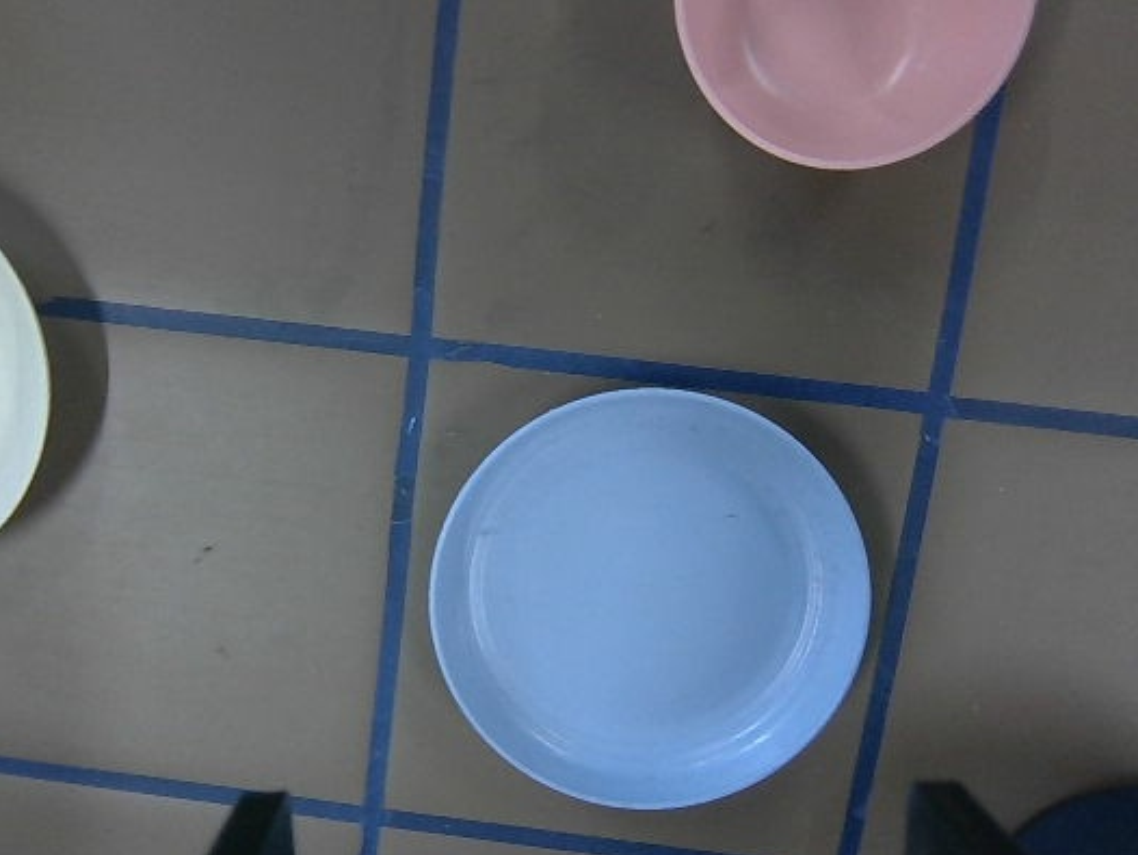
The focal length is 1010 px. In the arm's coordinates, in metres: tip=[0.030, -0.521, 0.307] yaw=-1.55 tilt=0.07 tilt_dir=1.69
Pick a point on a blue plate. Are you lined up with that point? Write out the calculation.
Blue plate: at (652, 583)
Going straight down, the gripper lands at: (591, 491)
Error right in the picture ≈ 0.028 m
Error up in the picture ≈ -0.045 m
Picture right, in the arm's axes = (cos(yaw), sin(yaw)) = (cos(-1.55), sin(-1.55)) = (0.021, -1.000)
Picture up, in the arm's axes = (-sin(yaw), cos(yaw)) = (1.000, 0.021)
Move = error right × picture right + error up × picture up = 0.028 × (0.021, -1.000) + (-0.045) × (1.000, 0.021) = (-0.044, -0.029) m
Goal = tip + move = (0.030, -0.521) + (-0.044, -0.029) = (-0.014, -0.550) m
Distance to move = √((-0.044)² + (-0.029)²) = 0.053 m
Lined up (within 0.02 m)? 0.053 ≥ 0.02, so no
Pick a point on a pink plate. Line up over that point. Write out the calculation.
Pink plate: at (844, 46)
Going straight down, the gripper lands at: (591, 491)
Error right in the picture ≈ 0.109 m
Error up in the picture ≈ 0.192 m
Picture right, in the arm's axes = (cos(yaw), sin(yaw)) = (cos(-1.55), sin(-1.55)) = (0.021, -1.000)
Picture up, in the arm's axes = (-sin(yaw), cos(yaw)) = (1.000, 0.021)
Move = error right × picture right + error up × picture up = 0.109 × (0.021, -1.000) + 0.192 × (1.000, 0.021) = (0.194, -0.105) m
Goal = tip + move = (0.030, -0.521) + (0.194, -0.105) = (0.224, -0.626) m
Distance to move = √(0.194² + (-0.105)²) = 0.221 m
Lined up before moving (within 0.02 m)? 0.221 ≥ 0.02, so no
